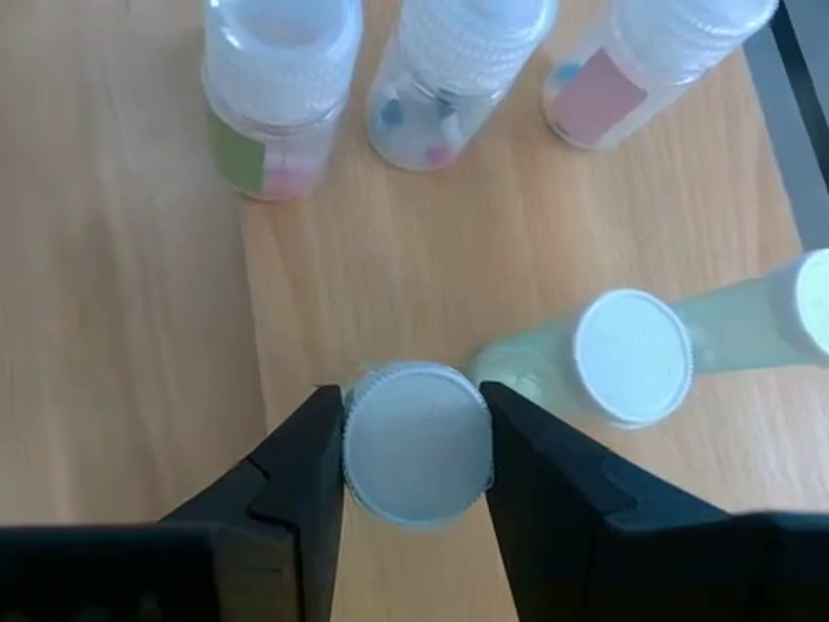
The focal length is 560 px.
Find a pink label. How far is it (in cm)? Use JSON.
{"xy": [600, 101], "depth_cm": 16.6}
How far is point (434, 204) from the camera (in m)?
0.17
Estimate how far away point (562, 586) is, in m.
0.07
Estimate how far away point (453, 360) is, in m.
0.17
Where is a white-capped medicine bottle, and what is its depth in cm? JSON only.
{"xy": [418, 439], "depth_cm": 9.0}
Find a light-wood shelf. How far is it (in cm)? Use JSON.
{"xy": [57, 260], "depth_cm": 19.3}
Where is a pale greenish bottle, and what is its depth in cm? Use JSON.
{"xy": [632, 356], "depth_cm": 10.9}
